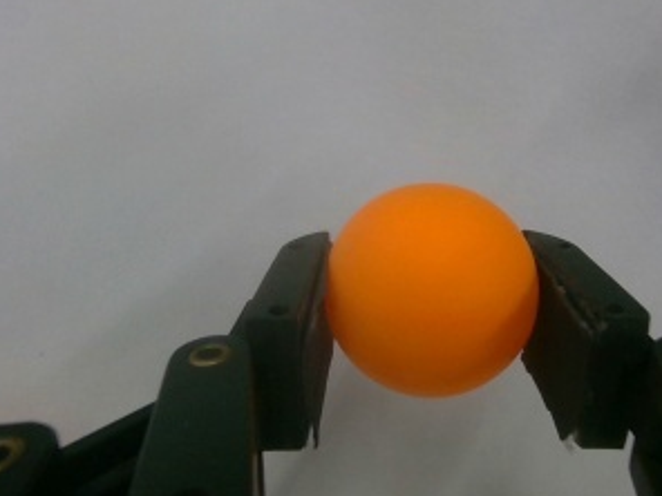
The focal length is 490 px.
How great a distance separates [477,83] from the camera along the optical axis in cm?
20.9

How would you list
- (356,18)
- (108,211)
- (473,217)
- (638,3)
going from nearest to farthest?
(473,217), (108,211), (356,18), (638,3)

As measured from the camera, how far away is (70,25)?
0.20 meters

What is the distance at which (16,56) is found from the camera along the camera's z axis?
185 millimetres

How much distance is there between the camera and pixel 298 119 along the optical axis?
0.19 meters

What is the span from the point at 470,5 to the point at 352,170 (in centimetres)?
12.7

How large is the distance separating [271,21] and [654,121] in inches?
7.11

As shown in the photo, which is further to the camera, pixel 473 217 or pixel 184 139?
pixel 184 139

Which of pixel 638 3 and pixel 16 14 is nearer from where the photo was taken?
pixel 16 14

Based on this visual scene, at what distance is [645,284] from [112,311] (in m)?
0.18

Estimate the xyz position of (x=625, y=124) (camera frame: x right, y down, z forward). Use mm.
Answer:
(134, -57, 208)

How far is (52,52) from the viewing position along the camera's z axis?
188 millimetres

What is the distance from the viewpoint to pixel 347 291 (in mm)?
73

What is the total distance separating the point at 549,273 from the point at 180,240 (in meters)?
0.12

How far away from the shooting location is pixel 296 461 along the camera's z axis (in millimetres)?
130

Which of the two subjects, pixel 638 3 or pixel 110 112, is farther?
pixel 638 3

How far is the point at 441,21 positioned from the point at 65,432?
0.22 metres

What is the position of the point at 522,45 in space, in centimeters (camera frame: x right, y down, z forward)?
(9.3, -9.8, 22.6)

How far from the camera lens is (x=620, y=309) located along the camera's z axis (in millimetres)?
66

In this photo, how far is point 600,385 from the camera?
6.6 cm

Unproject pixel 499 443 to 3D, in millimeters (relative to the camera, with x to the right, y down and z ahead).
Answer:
(49, 56, 136)

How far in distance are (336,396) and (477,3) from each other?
0.21m

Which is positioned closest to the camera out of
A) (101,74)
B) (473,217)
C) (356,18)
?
(473,217)
